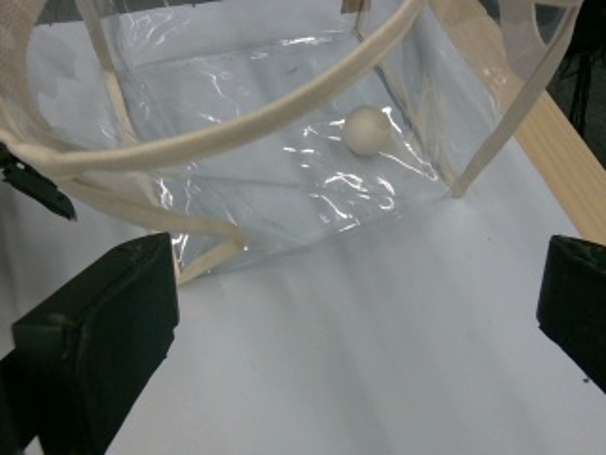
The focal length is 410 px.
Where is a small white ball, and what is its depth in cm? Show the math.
Position in the image: (366, 126)
Edge pixels: (343, 130), (391, 130)
Size in pixels = 391 - 343 = 48 px
Actual size ~ 4.4 cm
Distance = focal length * actual size / size in pixels = 410 * 4.4 / 48 = 37.6 cm
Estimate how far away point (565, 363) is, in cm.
30.9
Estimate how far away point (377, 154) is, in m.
0.361
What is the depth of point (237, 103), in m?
0.361
